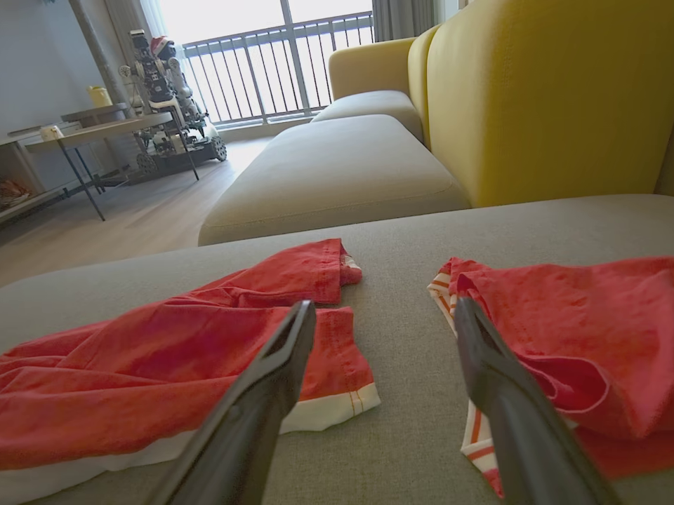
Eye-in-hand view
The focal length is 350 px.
<question>Pixel 241,43 — depth? Measure in centimeters. A rough figure will do. Digits only.</question>
<answer>377</answer>
<question>Is pixel 288,101 in excess of 200 cm from the lens? (yes/no)</question>
<answer>Yes</answer>
<question>Tell me how far into the scene pixel 215,97 sits, measured from the camera. Measure in centimeters. A rough figure will do. Digits only.</question>
<answer>403</answer>
<question>Which is nearer to the camera, would you say: pixel 608,189 or pixel 212,428?</question>
<answer>pixel 212,428</answer>
<question>Estimate the distance between the camera and pixel 80,392. Measure in centimeters. A rough figure will do. Digits only.</question>
<answer>22</answer>
<question>How far is pixel 80,392 away from pixel 241,43? Measure in centimeters. A rough figure will do. Digits only.</question>
<answer>425</answer>
<question>Camera distance of pixel 59,312? Measure in centimeters. A rough figure will do. Digits only.</question>
<answer>41</answer>
<question>How far from pixel 59,312 is pixel 288,101? Measure in centimeters. A rough figure will do. Digits only.</question>
<answer>393</answer>
